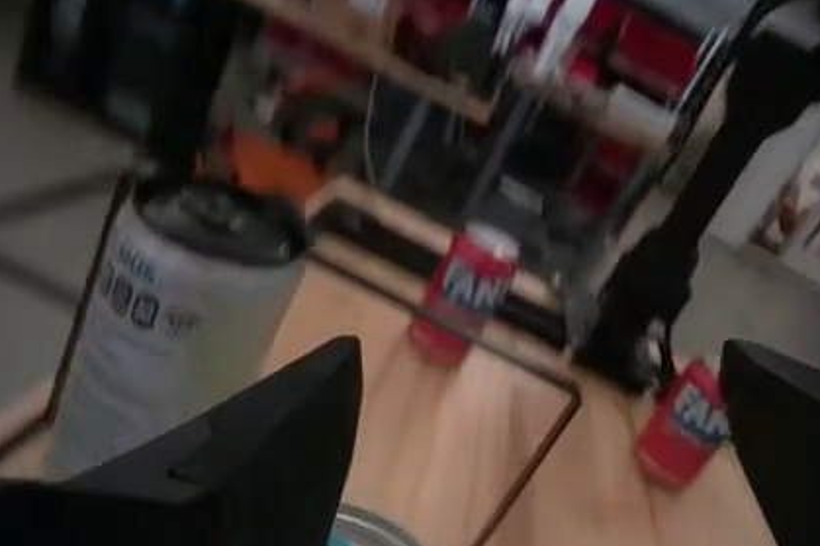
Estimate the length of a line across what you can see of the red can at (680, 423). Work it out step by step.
True size ≈ 6.2 cm
Edge pixels: (656, 407), (716, 447)
Size in the image = √((716 − 656)² + (447 − 407)²) = 72 px
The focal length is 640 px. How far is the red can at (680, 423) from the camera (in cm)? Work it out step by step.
Distance = focal length × true size / size in the image = 640 × 6.2 / 72 = 55.1 cm
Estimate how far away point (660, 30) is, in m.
3.687
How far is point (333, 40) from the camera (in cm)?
246.3
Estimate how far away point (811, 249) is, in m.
5.134
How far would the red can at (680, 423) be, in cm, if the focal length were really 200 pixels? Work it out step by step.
Distance = focal length × true size / size in the image = 200 × 6.2 / 72 = 17.2 cm
